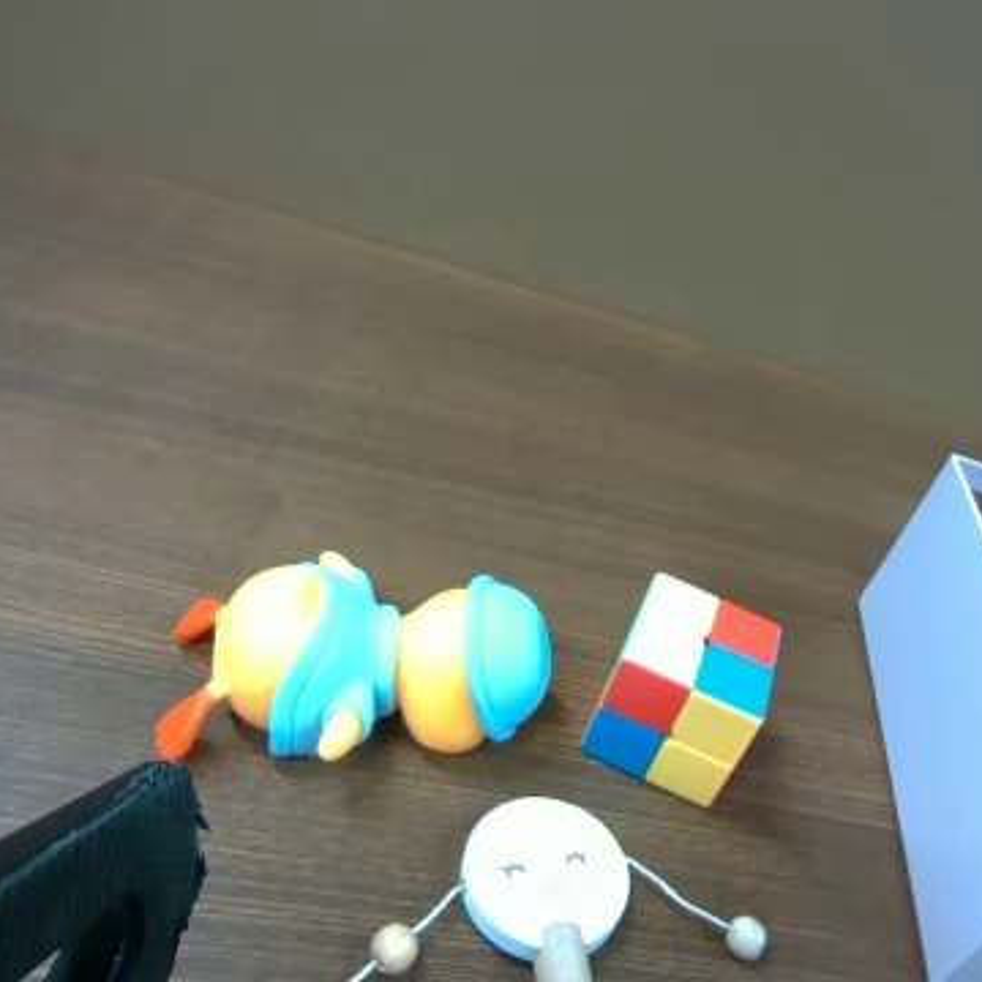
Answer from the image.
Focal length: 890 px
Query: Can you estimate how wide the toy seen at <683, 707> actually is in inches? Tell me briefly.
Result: The toy seen at <683, 707>: about 2 inches.
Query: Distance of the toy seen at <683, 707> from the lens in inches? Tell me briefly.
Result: 11 inches, roughly.
